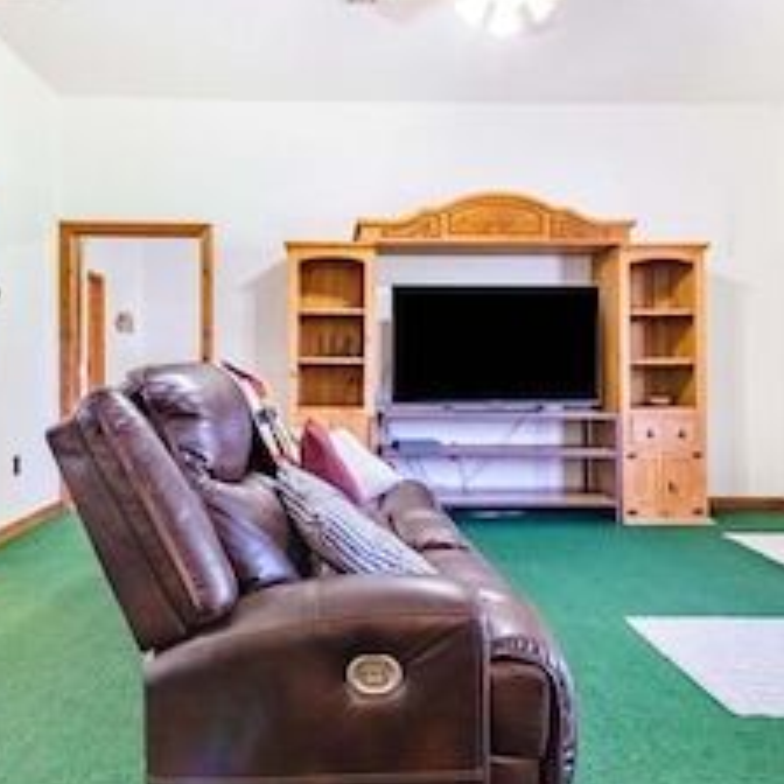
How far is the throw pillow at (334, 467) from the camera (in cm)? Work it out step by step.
Edge pixels: (310, 419), (357, 505)
True size ≈ 30.4 cm
Size in pixels = √((357 − 310)² + (505 − 419)²) = 98 px
Focal length ≈ 790 px
Depth = focal length × true size ÷ size in pixels = 790 × 30.4 ÷ 98 = 245.1 cm
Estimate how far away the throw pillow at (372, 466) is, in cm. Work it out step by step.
Edge pixels: (334, 429), (383, 496)
True size ≈ 28.9 cm
Size in pixels = √((383 − 334)² + (496 − 429)²) = 83 px
Depth = focal length × true size ÷ size in pixels = 790 × 28.9 ÷ 83 = 275.1 cm
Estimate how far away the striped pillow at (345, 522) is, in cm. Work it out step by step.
Edge pixels: (279, 464), (426, 575)
True size ≈ 38.6 cm
Size in pixels = √((426 − 279)² + (575 − 464)²) = 184 px
Depth = focal length × true size ÷ size in pixels = 790 × 38.6 ÷ 184 = 165.7 cm
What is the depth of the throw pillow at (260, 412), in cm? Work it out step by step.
Edge pixels: (236, 364), (293, 465)
True size ≈ 31.7 cm
Size in pixels = √((293 − 236)² + (465 − 364)²) = 116 px
Depth = focal length × true size ÷ size in pixels = 790 × 31.7 ÷ 116 = 215.9 cm
